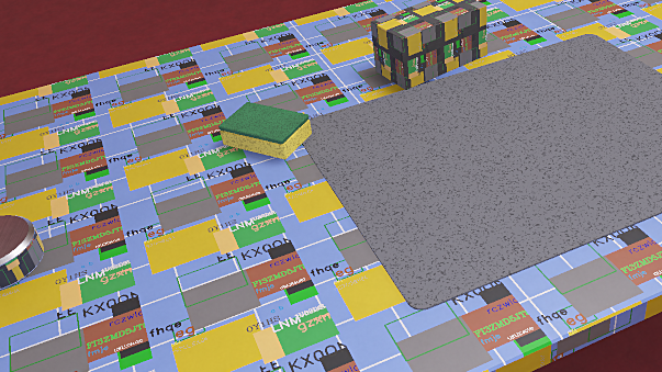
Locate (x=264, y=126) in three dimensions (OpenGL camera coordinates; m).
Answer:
(-0.078, 0.070, -0.869)

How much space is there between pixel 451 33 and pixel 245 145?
30.7 cm

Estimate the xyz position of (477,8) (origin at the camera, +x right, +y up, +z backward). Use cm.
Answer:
(19.3, 23.5, -94.6)

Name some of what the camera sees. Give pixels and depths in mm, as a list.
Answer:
- box [429,38]: 928 mm
- sponge [266,130]: 863 mm

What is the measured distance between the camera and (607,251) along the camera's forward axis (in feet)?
2.199

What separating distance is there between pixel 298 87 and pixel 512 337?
20.01 inches

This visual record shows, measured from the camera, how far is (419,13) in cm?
95.4

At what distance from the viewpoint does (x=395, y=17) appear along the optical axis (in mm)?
955

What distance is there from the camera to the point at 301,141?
0.876 metres

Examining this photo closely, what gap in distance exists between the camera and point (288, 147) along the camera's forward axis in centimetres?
85.5

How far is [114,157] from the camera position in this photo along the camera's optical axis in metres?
0.916

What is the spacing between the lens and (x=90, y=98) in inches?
41.23

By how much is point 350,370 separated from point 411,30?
0.476 metres

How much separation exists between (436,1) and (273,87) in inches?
9.88

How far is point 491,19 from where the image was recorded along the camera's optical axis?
108.9cm
